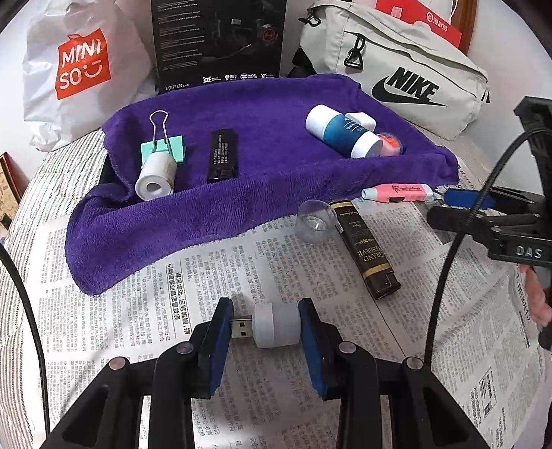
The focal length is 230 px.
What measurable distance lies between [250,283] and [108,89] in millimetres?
324

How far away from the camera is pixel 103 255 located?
112 mm

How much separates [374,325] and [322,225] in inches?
2.88

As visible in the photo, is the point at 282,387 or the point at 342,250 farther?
the point at 342,250

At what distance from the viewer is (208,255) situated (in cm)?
14.3

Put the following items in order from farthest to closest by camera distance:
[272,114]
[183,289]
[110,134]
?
[272,114] → [110,134] → [183,289]

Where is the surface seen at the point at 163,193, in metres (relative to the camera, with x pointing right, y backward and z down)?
(-0.084, -0.157, -0.025)

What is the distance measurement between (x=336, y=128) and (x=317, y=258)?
128mm

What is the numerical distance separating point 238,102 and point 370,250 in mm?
245

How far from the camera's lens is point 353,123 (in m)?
0.196

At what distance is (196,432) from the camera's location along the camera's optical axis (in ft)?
0.239

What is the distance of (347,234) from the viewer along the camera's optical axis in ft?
0.496

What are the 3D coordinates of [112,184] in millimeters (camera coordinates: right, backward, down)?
(-121, -138, -33)

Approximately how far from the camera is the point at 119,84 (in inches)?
8.84

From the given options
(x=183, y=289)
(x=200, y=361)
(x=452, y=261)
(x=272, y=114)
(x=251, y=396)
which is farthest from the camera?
(x=272, y=114)

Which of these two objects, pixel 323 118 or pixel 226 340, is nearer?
pixel 226 340

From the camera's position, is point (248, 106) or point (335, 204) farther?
point (248, 106)

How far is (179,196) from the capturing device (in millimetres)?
123

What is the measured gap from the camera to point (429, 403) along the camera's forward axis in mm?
44

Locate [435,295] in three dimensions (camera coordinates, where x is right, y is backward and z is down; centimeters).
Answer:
(12.0, -13.4, 4.9)

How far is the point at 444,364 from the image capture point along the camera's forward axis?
0.099m

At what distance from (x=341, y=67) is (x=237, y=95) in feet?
0.596

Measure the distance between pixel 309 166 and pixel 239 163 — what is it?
0.073 meters
